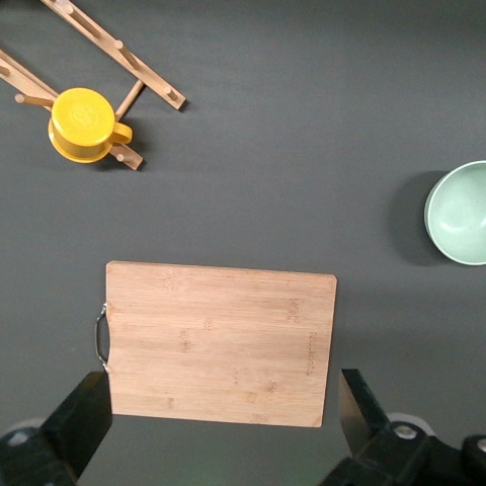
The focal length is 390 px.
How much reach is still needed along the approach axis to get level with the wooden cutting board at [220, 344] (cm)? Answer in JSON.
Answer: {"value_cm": 40.5}
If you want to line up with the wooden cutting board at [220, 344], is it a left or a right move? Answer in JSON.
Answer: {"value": "left"}
